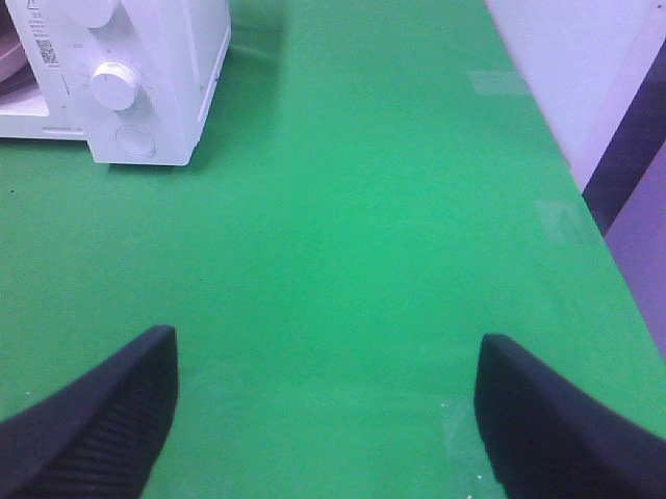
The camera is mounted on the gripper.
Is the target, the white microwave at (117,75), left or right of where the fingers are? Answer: Left
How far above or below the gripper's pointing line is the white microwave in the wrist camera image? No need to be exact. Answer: Up by 4 cm
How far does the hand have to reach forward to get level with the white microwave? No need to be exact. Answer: 34 cm
